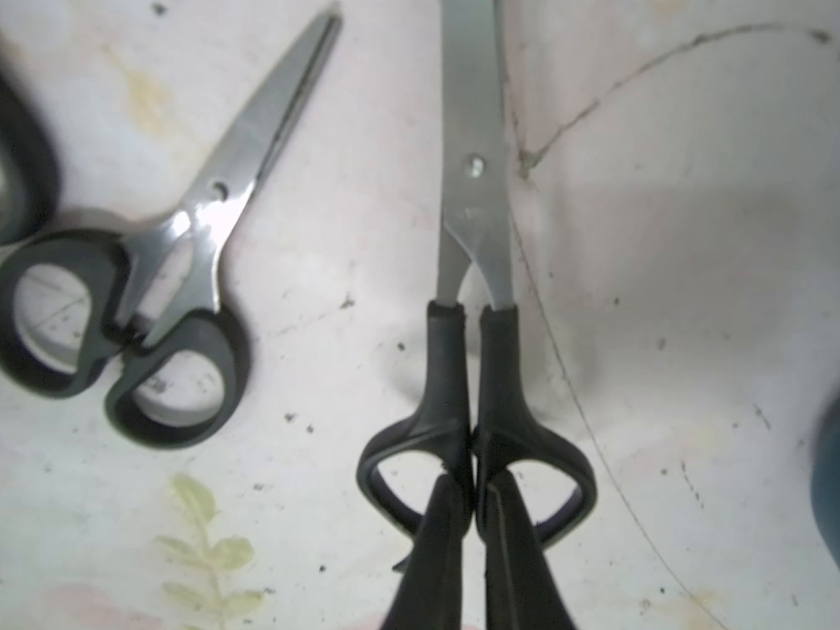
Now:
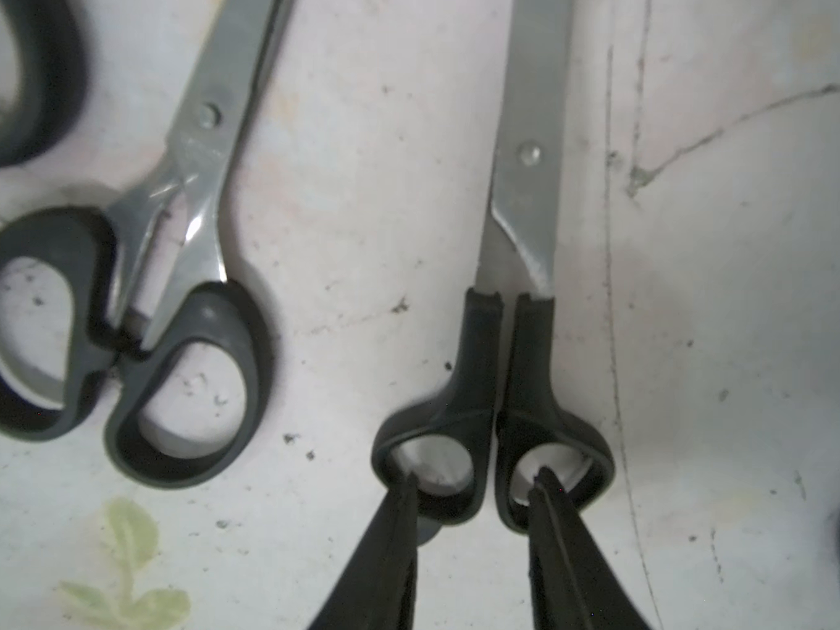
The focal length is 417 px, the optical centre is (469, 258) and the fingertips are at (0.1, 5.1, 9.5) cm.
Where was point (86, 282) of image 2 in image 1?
[104, 295]
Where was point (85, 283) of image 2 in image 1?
[103, 295]
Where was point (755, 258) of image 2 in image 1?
[661, 215]
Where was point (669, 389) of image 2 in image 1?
[607, 344]
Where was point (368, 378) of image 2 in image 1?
[338, 364]
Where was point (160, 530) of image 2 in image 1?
[214, 495]
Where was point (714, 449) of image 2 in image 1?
[665, 392]
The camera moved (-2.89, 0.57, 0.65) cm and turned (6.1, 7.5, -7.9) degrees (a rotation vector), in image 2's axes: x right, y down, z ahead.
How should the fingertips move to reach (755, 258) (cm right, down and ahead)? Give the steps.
Same point in image 1: (661, 215)
Lens distortion: small
Without the rotation = (661, 215) rotated by (-6.1, -7.5, 7.9) degrees = (599, 282)
Disparity in x = 599 - 755 = -156 px
Pixels from centre = 599 - 469 = 130 px
Depth = (focal length * move right - pixels from centre * move ahead) / disparity = (417 * (-2.89) - 130 * 0.65) / (-156) = (-1205.13 - 84.5) / (-156) = -1289.63 / (-156) = 8.3 cm
Right of the camera = (x - centre x) * depth / focal length = (755 - 469) * 8.3 / 417 = 5.7 cm
Down from the camera = (y - centre y) * depth / focal length = (258 - 258) * 8.3 / 417 = 0.0 cm
Offset = (right, down, depth) - fingertips = (5.7, 0.0, 8.3) - (0.1, 5.1, 9.5) = (5.6, -5.1, -1.2) cm
Would closing now pinch that exact spot? no
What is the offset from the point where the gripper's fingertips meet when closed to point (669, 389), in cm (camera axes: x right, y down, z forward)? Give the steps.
Same point in image 1: (607, 344)
Lens distortion: small
Without the rotation = (607, 344) rotated by (-6.1, -7.5, 7.9) degrees = (536, 402)
Disparity in x = 536 - 669 = -133 px
Pixels from centre = 536 - 469 = 67 px
Depth = (focal length * move right - pixels from centre * move ahead) / disparity = (417 * (-2.89) - 67 * 0.65) / (-133) = (-1205.13 - 43.55) / (-133) = -1248.68 / (-133) = 9.4 cm
Right of the camera ≈ 4.5 cm
Down from the camera ≈ 2.8 cm
Offset = (right, down, depth) - fingertips = (4.5, 2.8, 9.4) - (0.1, 5.1, 9.5) = (4.4, -2.3, -0.1) cm
Would closing now pinch that exact spot? no
